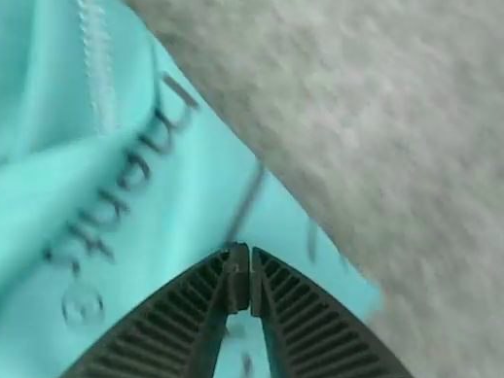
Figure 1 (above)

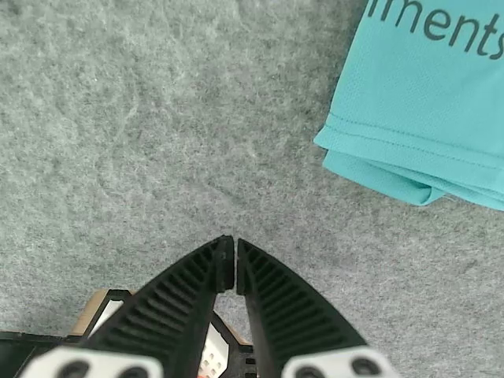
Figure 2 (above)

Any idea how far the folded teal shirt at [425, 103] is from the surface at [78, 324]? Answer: 11.1 inches
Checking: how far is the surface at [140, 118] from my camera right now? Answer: 7.9 inches
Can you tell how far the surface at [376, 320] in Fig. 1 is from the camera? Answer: 6.3 inches
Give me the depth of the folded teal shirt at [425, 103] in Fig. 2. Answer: 6.8 inches
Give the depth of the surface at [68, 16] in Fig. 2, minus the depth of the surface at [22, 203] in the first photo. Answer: 2.4 inches
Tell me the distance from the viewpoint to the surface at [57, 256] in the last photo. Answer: 9.6 inches
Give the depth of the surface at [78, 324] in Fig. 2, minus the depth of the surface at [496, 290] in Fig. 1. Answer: 4.4 inches
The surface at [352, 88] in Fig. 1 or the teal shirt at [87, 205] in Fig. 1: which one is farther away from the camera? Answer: the surface at [352, 88] in Fig. 1
